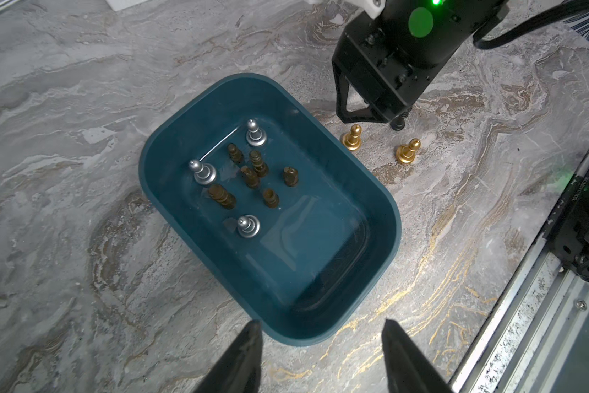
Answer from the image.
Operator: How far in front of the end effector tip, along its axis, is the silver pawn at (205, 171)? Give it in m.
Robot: I'd say 0.192 meters.
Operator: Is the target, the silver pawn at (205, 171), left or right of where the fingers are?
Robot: left
